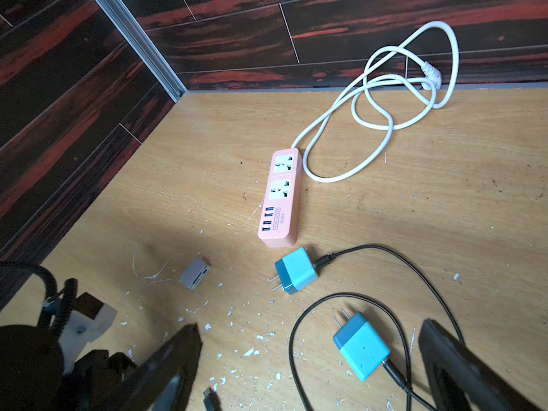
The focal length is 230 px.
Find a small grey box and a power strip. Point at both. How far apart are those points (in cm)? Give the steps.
Small grey box: pixel (195, 272), depth ≈ 35.4 cm
Power strip: pixel (282, 199), depth ≈ 35.0 cm
Offset across the image ≈ 17.1 cm
Depth offset = 35.4 − 35.0 = 0.4 cm
Distance = √(offset across the image² + depth offset²) = √(17.1² + 0.4²) = 17.1 cm
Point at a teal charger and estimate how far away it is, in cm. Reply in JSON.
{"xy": [361, 351], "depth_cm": 22.9}
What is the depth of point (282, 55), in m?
0.504
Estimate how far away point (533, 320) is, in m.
0.224
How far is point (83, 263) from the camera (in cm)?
45.7
